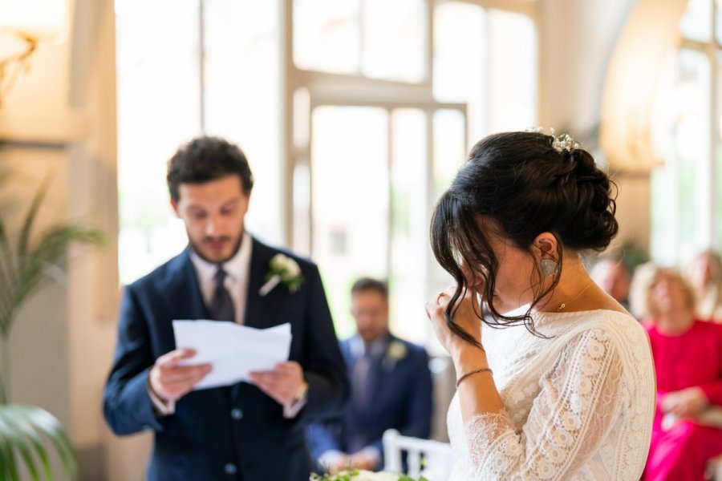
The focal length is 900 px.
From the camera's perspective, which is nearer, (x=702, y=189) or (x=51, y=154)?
(x=51, y=154)

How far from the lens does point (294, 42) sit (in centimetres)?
554

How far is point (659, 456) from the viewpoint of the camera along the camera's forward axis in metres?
5.07

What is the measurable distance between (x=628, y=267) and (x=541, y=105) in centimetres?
158

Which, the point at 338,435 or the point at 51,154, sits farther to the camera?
the point at 338,435

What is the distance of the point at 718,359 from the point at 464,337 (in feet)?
13.1

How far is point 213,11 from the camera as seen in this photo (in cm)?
510

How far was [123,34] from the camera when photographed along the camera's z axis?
183 inches

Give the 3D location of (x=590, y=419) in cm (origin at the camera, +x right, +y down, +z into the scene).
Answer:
(40, 31, 154)

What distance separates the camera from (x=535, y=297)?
1.66 m

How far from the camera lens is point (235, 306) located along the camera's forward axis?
2545mm

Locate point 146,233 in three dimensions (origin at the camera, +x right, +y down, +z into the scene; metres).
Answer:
(-1.14, -0.04, 4.76)

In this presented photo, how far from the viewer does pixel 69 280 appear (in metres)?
4.08

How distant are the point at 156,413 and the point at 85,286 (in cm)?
202

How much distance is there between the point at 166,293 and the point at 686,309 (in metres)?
3.73

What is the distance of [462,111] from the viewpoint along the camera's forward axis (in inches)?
250

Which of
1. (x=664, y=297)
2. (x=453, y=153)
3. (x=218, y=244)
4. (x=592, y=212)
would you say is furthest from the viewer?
(x=453, y=153)

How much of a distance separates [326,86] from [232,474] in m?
3.64

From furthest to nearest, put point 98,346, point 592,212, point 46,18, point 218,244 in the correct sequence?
point 98,346
point 46,18
point 218,244
point 592,212

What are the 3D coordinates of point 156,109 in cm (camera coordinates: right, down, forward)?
(-110, -71, 482)

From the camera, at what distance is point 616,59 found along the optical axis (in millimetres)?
7578

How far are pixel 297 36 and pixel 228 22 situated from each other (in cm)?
54
